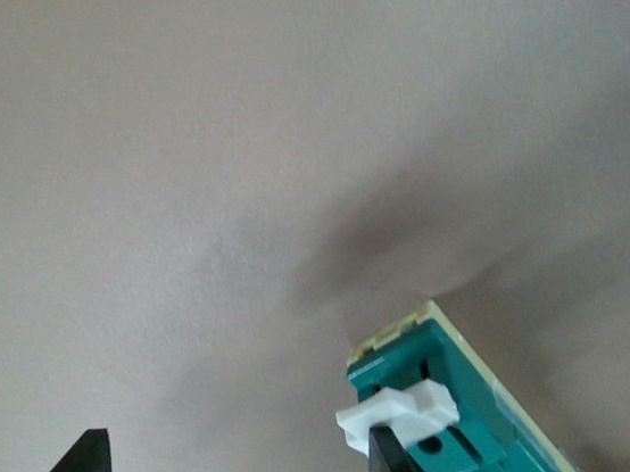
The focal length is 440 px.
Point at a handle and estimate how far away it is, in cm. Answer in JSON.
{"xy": [399, 416], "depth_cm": 14.9}
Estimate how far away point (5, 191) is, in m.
0.239
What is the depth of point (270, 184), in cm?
19.0
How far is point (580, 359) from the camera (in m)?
0.175
